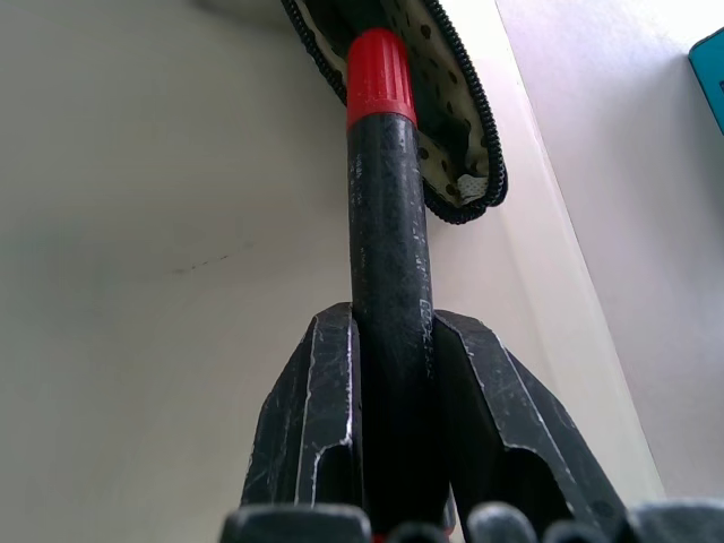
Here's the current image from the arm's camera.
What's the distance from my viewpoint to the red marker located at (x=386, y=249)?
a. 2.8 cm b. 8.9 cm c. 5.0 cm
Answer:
b.
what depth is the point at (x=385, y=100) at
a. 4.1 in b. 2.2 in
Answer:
a.
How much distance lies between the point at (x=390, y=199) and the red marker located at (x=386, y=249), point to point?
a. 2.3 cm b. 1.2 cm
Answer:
b.
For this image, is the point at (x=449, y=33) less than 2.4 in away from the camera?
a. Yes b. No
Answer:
b.
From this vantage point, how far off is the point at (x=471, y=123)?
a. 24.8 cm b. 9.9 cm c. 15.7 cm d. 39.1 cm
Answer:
c.
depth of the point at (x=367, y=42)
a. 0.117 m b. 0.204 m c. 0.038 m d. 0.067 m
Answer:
a.
